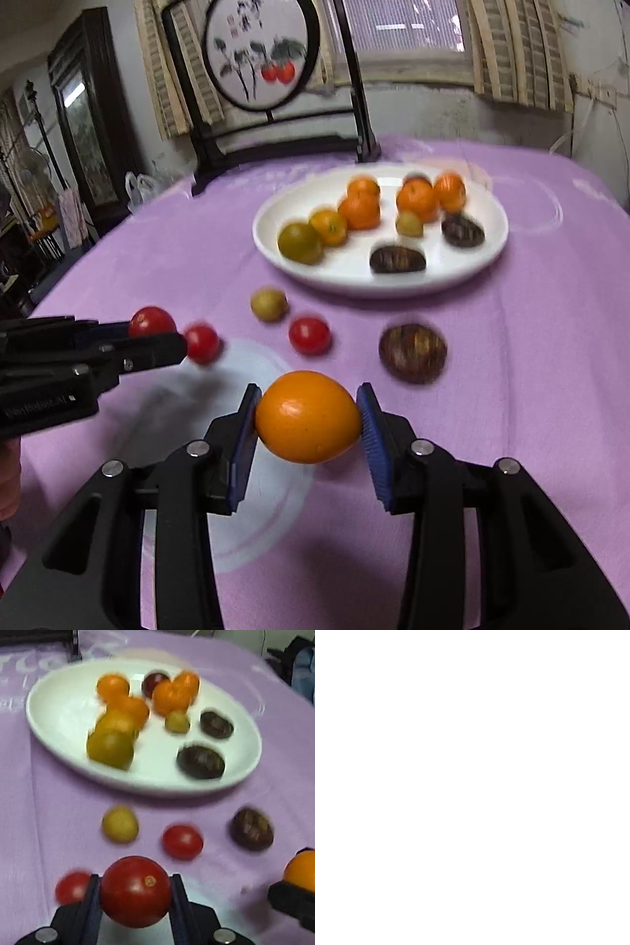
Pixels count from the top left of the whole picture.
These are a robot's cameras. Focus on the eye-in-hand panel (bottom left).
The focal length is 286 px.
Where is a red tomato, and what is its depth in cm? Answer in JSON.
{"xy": [135, 892], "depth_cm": 9.8}
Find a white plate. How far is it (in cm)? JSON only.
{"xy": [59, 724], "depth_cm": 28.1}
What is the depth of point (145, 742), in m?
0.29
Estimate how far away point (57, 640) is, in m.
0.40
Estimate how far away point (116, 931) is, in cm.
16.8
